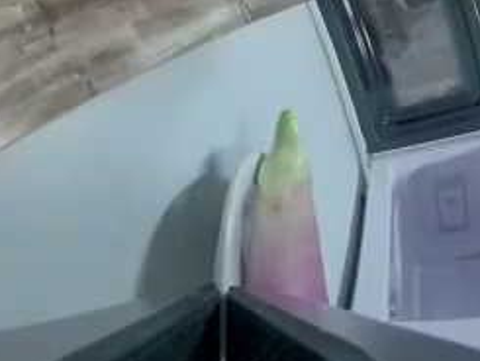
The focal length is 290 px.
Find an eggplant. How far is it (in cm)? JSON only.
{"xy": [283, 222], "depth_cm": 13.0}
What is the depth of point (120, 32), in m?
1.130
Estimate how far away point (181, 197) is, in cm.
14.5
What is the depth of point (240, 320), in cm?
9.5
